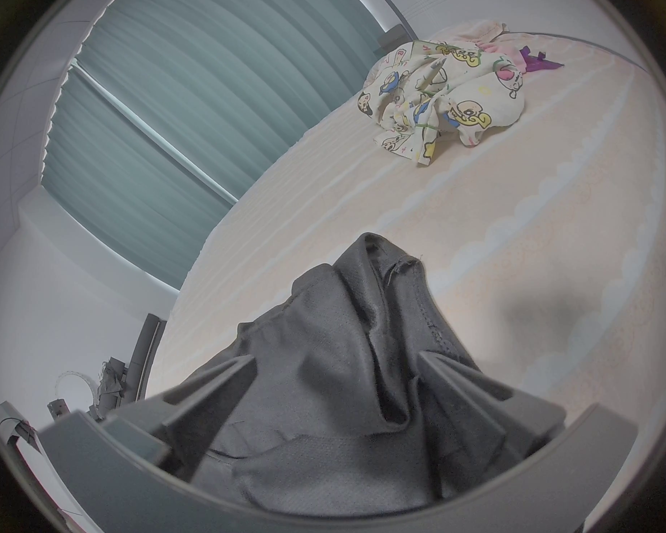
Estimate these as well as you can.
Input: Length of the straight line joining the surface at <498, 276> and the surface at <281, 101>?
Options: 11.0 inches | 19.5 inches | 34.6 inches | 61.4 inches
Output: 61.4 inches
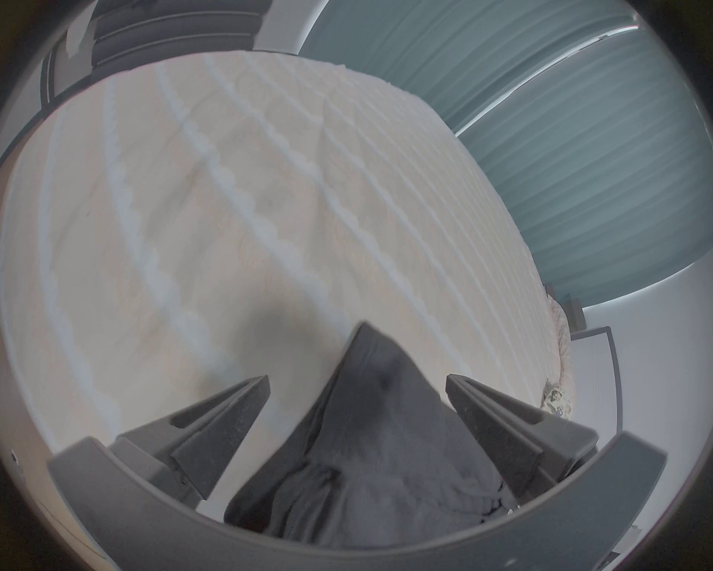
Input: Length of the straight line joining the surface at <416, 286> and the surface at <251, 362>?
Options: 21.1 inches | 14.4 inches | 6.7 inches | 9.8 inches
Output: 6.7 inches
